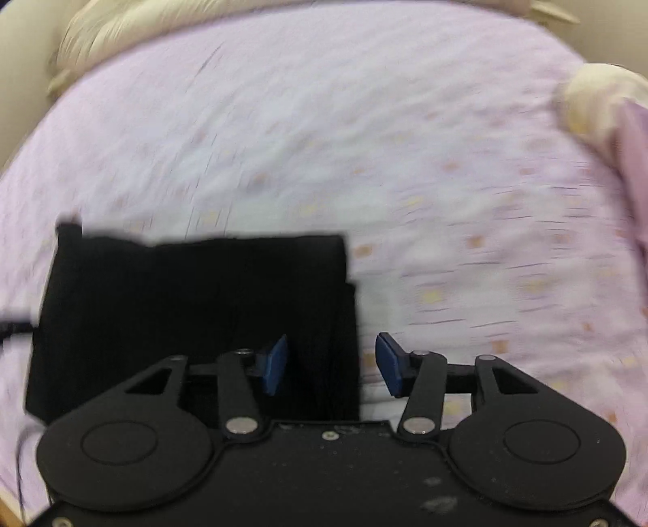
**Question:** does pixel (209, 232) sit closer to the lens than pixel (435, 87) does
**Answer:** yes

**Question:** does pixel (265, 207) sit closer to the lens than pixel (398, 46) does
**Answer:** yes

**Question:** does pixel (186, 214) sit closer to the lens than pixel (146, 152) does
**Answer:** yes

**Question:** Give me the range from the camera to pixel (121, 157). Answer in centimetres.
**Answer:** about 29.0 centimetres

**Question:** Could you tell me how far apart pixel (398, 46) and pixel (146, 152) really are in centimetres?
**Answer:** about 41.3 centimetres

